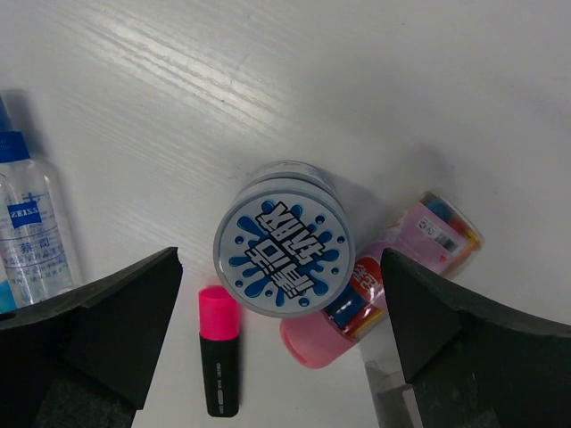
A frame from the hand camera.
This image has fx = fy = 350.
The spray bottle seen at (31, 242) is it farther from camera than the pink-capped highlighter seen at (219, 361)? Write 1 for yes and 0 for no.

0

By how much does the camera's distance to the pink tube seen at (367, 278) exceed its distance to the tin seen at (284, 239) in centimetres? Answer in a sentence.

That's about 4.3 cm.

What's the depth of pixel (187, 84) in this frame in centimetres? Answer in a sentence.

That's 20.0 cm.

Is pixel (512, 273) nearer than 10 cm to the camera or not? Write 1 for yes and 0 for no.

0

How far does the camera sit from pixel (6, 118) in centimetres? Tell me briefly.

19.3 cm from the camera.

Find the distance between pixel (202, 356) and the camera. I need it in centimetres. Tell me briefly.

Roughly 24.0 cm from the viewpoint.

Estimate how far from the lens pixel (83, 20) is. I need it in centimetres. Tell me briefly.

Depth: 19.0 cm.

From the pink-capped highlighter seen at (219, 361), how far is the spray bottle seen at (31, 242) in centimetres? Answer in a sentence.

They're about 13.8 cm apart.

